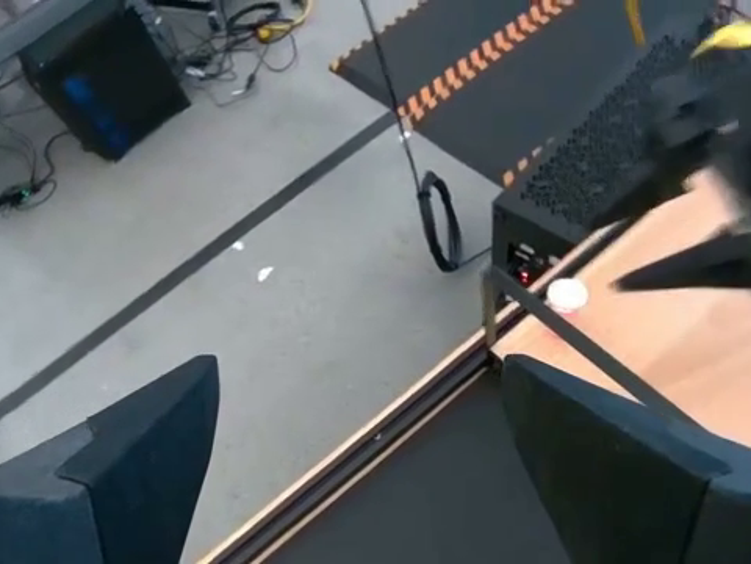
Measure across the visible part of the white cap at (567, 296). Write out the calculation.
True span ≈ 3.0 cm
Opposite edges: (548, 296), (587, 296)
Span in the image = 587 - 548 = 39 px
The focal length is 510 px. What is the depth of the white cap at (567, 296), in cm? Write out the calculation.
Depth = focal length * true span / span in the image = 510 * 3.0 / 39 = 39.2 cm
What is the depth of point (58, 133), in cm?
249.3
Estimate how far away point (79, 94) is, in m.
2.013
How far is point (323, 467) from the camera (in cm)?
46.9
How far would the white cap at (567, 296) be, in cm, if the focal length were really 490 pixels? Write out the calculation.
Depth = focal length * true span / span in the image = 490 * 3.0 / 39 = 37.7 cm
